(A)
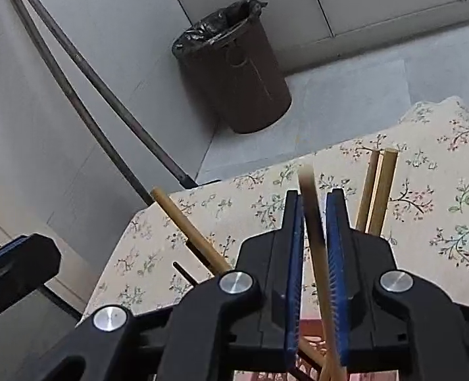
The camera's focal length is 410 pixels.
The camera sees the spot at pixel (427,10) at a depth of 0.960 m.
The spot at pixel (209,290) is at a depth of 0.084 m.
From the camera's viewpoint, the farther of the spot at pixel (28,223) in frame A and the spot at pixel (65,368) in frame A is the spot at pixel (28,223) in frame A.
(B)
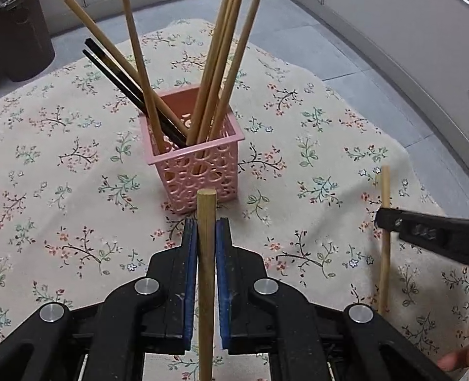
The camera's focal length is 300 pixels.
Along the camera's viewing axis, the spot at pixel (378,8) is 0.695 m out.
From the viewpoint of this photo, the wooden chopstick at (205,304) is 0.124 m away.
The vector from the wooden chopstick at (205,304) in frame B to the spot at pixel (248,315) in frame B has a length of 0.057 m.
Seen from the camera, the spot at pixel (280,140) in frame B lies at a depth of 0.359 m.
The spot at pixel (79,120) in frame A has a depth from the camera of 0.775 m.
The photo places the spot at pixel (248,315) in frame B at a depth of 0.073 m.
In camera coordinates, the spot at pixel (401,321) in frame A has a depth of 0.074 m.
